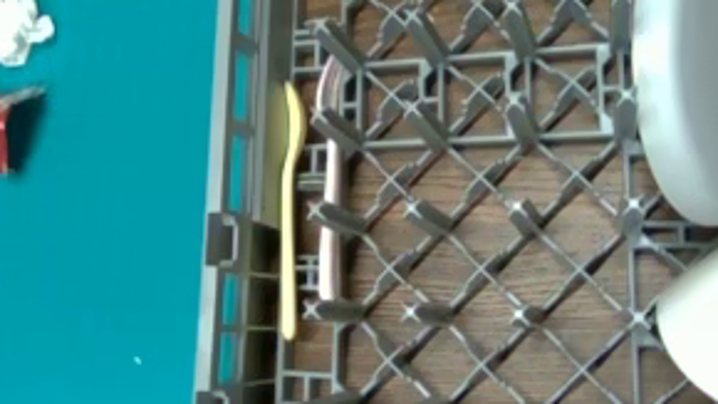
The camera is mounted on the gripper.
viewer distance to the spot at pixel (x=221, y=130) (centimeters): 44.6
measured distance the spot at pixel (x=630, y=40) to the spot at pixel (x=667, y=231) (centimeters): 10.7
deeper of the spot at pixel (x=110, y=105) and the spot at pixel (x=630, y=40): spot at pixel (x=110, y=105)
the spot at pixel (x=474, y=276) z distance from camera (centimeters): 46.8
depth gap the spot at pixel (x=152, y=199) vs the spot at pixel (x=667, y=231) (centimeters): 10.6
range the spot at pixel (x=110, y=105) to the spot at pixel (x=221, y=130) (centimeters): 18.1
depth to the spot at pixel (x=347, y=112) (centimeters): 51.5
